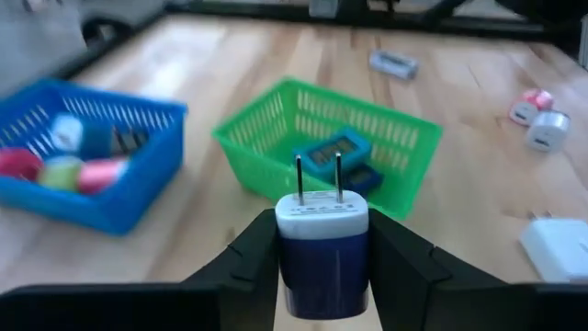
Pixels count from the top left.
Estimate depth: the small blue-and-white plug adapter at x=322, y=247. 8.2cm
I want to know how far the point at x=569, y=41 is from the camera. 49.5cm
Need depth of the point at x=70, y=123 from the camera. 24.2cm
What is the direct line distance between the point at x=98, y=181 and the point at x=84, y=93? 9.9cm
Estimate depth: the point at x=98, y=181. 22.3cm
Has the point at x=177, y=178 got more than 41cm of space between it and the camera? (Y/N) N
